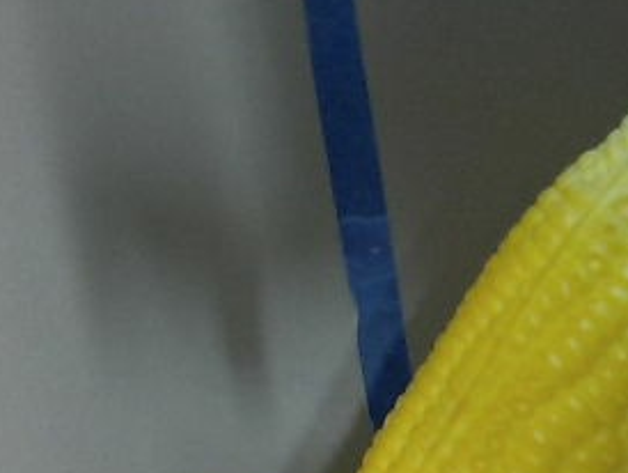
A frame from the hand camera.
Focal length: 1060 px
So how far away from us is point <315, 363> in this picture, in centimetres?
22.2 cm
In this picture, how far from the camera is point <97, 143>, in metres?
0.215 m
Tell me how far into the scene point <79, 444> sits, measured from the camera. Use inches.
9.0 in
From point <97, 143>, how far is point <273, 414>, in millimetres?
66 mm
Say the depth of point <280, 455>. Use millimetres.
227 mm
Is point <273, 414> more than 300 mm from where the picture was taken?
no
